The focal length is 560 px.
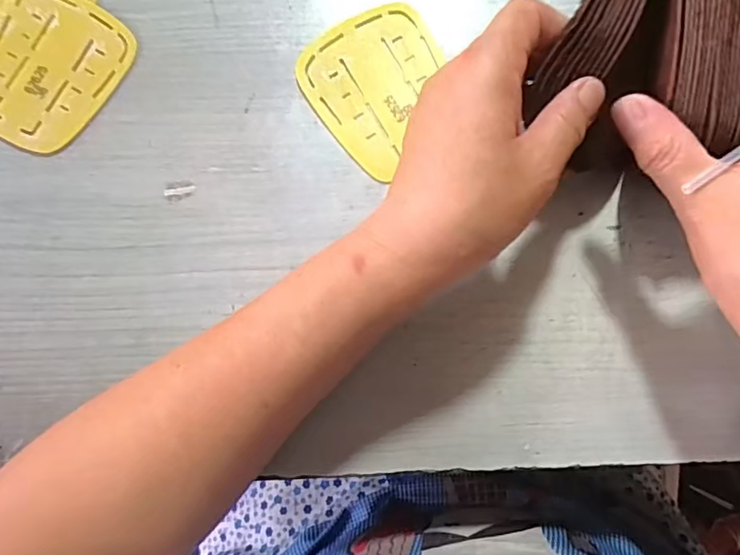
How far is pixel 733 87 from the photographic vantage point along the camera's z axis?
9.22 inches

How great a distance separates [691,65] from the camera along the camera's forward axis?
0.773 feet

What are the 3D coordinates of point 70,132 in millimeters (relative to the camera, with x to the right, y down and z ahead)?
(-157, -76, 309)

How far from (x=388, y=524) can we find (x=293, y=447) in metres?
0.10

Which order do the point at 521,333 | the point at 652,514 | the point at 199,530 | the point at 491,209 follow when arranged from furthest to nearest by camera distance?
the point at 652,514 → the point at 521,333 → the point at 199,530 → the point at 491,209

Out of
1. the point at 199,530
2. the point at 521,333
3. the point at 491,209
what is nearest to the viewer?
the point at 491,209

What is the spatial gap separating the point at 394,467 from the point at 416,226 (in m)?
0.14

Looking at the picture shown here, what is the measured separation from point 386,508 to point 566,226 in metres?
0.21

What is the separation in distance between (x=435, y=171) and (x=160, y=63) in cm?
18.0

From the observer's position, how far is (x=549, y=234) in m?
0.30

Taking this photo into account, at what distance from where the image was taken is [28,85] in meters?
0.31

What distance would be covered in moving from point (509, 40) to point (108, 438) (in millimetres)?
223

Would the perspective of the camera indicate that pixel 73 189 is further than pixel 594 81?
Yes

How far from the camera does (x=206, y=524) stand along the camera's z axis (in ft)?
0.81

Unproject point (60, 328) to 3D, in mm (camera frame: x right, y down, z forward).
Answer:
(-160, 27, 298)

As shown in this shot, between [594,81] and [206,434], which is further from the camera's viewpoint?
[594,81]

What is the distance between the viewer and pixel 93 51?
1.025 feet

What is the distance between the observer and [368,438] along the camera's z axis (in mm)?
291

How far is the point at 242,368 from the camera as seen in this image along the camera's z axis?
0.735 feet

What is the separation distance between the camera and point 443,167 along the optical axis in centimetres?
21.9

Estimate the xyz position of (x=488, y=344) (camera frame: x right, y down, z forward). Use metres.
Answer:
(0.063, 0.036, 0.293)

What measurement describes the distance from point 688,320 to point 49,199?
0.34 metres

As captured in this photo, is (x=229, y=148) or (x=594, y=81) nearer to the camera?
(x=594, y=81)
